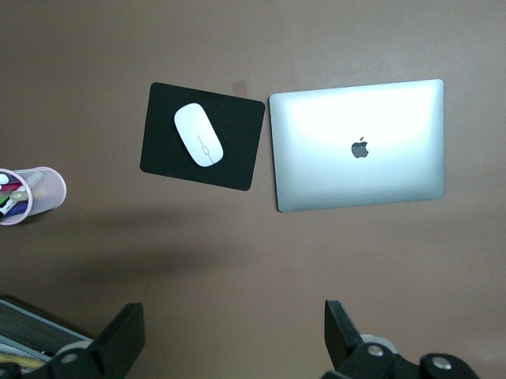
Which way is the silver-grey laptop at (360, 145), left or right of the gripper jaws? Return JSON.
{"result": "right"}
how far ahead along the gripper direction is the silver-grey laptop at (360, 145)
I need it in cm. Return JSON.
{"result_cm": 38.9}
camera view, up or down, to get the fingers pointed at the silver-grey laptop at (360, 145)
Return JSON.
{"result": "up"}
